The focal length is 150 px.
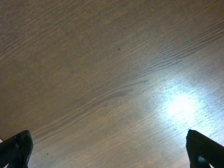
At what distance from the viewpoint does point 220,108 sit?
0.345 metres

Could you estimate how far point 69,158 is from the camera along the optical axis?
1.078ft

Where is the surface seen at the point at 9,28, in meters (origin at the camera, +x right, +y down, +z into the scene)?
(-0.177, -0.097, 0.252)

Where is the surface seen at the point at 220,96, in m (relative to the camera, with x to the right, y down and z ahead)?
(0.236, 0.027, 0.337)

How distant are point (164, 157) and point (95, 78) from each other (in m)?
0.250

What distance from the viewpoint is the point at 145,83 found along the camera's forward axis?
307 millimetres

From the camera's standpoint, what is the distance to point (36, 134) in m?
0.306

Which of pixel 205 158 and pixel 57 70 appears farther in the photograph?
pixel 57 70

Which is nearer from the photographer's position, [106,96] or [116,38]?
[116,38]

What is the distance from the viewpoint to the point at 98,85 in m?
0.297

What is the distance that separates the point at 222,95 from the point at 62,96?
340 millimetres

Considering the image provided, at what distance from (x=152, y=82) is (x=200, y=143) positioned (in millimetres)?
231

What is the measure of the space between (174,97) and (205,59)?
0.098m

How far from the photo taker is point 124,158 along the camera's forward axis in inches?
13.63

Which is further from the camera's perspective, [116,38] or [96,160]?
[96,160]

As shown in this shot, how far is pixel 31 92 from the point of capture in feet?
0.930

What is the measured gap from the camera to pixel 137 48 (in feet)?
0.947
